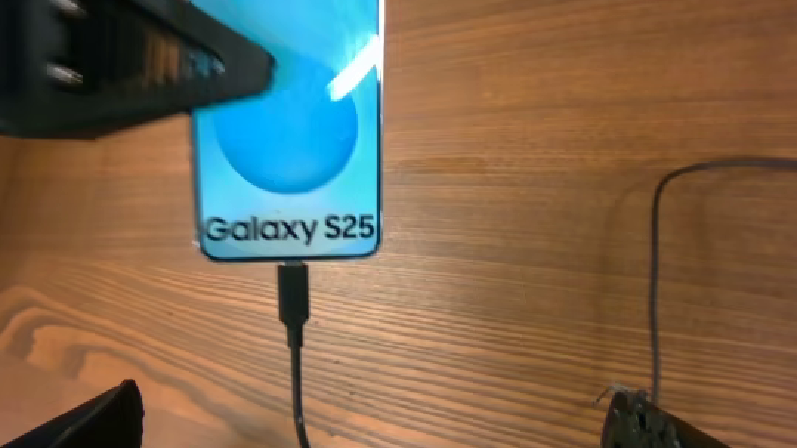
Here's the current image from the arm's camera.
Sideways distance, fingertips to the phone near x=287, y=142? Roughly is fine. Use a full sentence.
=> Centering the tool tip on the phone near x=287, y=142 calls for a sideways translation of 0.03 m to the left.
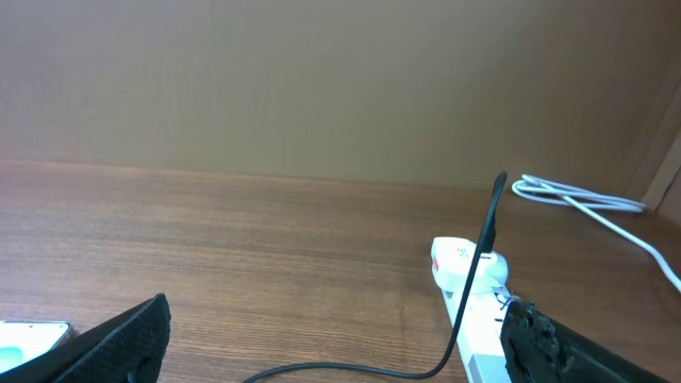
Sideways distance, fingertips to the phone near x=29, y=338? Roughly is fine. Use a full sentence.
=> Centering the tool tip on the phone near x=29, y=338 calls for a sideways translation of 0.26 m to the left.
